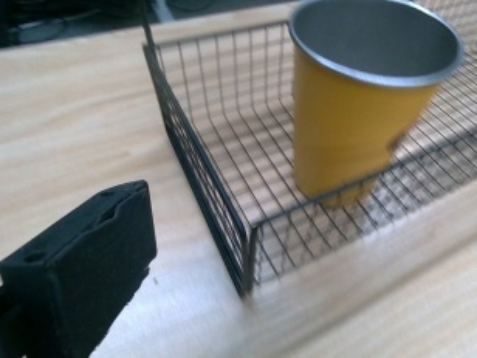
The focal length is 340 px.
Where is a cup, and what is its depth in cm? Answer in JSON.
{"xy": [369, 95], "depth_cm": 14.4}
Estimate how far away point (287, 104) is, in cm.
29.7
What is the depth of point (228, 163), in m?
0.25
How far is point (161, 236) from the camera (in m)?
0.21
